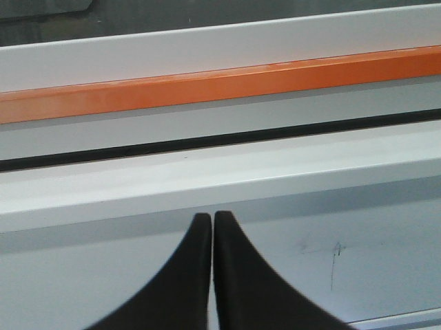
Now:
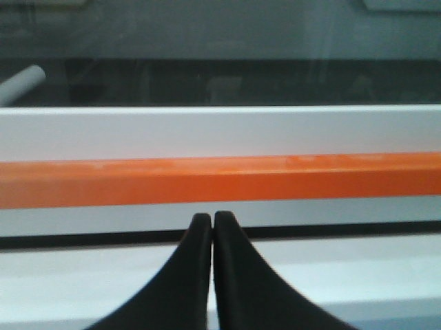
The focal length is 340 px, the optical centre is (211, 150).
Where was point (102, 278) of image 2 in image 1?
[128, 176]
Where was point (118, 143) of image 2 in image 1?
[128, 64]
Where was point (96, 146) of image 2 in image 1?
[111, 68]
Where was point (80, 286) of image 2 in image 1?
[111, 181]
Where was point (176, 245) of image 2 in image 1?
[185, 153]
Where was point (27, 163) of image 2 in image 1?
[58, 86]
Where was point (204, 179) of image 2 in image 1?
[200, 84]
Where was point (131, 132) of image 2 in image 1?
[138, 53]
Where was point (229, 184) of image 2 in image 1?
[221, 86]
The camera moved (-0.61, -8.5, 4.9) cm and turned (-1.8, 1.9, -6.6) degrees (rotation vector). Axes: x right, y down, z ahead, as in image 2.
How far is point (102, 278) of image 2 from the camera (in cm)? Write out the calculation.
In image 1: (128, 176)
Lens distortion: small
Without the rotation = (128, 176) rotated by (1.8, -1.9, 6.6) degrees = (114, 155)
Disparity in y = 155 − 278 = -123 px
Pixels from centre = 155 − 150 = 5 px
Depth = (focal length × move down − pixels from centre × move ahead) ÷ disparity = (340 × (-8.5) − 5 × 4.9) ÷ (-123) = (-2890 − 24.5) ÷ (-123) = -2914.5 ÷ (-123) = 23.7 cm
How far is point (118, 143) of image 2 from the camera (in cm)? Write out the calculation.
In image 1: (128, 64)
Lens distortion: small
Without the rotation = (128, 64) rotated by (1.8, -1.9, 6.6) degrees = (126, 42)
Disparity in y = 42 − 143 = -101 px
Pixels from centre = 42 − 150 = -108 px
Depth = (focal length × move down − pixels from centre × move ahead) ÷ disparity = (340 × (-8.5) − (-108) × 4.9) ÷ (-101) = (-2890 − (-529.2)) ÷ (-101) = -2360.8 ÷ (-101) = 23.4 cm
